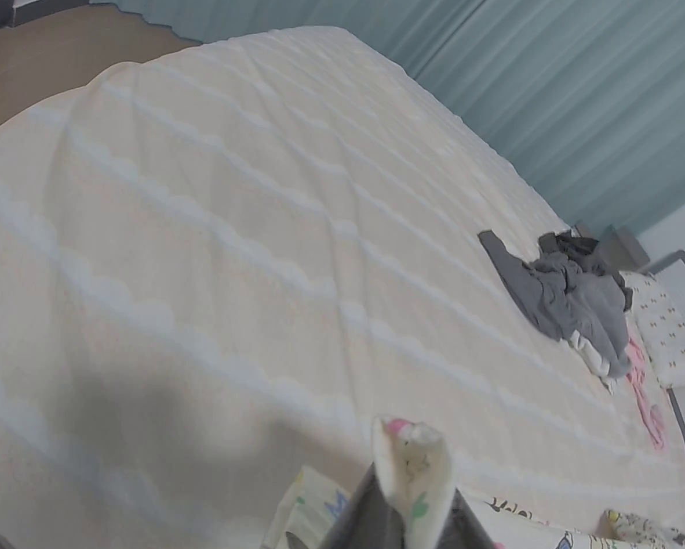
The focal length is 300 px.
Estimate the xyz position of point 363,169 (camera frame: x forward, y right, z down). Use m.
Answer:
(0.356, 0.022, -0.127)

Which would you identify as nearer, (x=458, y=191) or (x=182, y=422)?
(x=182, y=422)

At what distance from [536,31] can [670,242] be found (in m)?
1.43

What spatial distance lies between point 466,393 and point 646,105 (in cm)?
174.5

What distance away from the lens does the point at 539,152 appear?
1.23 meters

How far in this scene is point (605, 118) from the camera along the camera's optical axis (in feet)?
3.29

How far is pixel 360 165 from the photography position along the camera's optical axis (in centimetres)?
35.6

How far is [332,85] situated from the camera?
479mm

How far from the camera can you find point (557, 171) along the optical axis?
1.27 meters

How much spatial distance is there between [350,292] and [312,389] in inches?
3.32

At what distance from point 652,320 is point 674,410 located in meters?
0.45

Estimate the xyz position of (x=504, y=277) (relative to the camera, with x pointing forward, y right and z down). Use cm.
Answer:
(38.7, 22.9, 0.2)

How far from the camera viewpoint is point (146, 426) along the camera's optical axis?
12.0cm

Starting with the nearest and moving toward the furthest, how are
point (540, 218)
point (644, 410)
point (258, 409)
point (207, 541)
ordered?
point (207, 541) → point (258, 409) → point (644, 410) → point (540, 218)

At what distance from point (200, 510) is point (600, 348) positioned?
1.843 feet

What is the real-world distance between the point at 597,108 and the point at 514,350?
4.858 ft

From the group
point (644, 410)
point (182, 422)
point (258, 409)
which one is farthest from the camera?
point (644, 410)

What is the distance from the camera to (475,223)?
17.74 inches

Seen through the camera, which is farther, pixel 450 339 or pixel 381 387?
pixel 450 339

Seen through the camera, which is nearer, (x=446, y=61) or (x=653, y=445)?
(x=653, y=445)

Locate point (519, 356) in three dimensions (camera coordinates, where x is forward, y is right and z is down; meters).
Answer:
(0.304, 0.205, 0.095)

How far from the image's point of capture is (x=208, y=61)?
333 millimetres

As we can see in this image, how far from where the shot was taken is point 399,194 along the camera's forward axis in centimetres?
36.5
